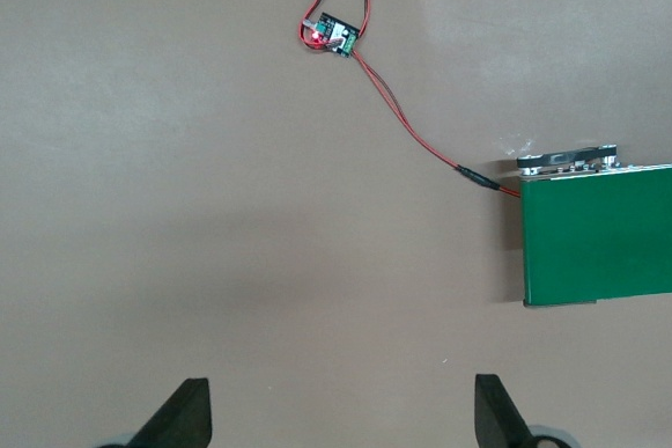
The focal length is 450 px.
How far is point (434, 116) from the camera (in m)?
0.552
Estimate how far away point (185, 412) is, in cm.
12.9
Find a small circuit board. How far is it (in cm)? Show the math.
Position in the image: (332, 31)
Endpoints: (316, 26), (352, 43)
Size in pixels = sqrt((352 - 316)^2 + (43 - 26)^2) = 40 px
Physical size ≈ 4.7 cm
Distance = focal length * physical size / size in pixels = 450 * 4.7 / 40 = 52.9 cm
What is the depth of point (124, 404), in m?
0.643
